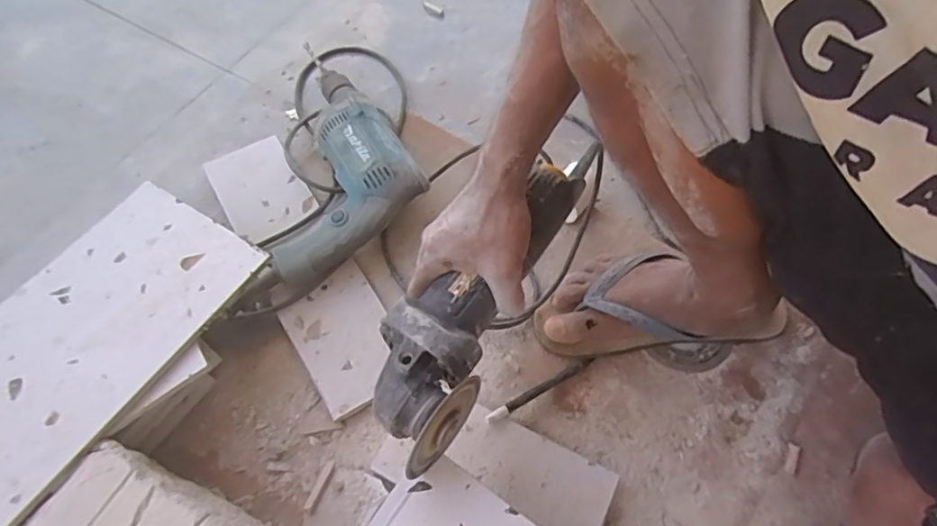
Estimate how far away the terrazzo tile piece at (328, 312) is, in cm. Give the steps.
Opposite edges: (242, 148), (372, 397)
Physical size ≈ 32.5 cm
Apparent size = √((372 - 242)² + (397 - 148)²) = 281 px
Focal length ≈ 550 px
Distance = focal length · physical size / apparent size = 550 · 32.5 / 281 = 63.6 cm
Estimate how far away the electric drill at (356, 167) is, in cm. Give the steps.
Opposite edges: (353, 46), (307, 286)
Physical size ≈ 29.8 cm
Apparent size = √((353 - 307)² + (286 - 46)²) = 244 px
Distance = focal length · physical size / apparent size = 550 · 29.8 / 244 = 67.2 cm
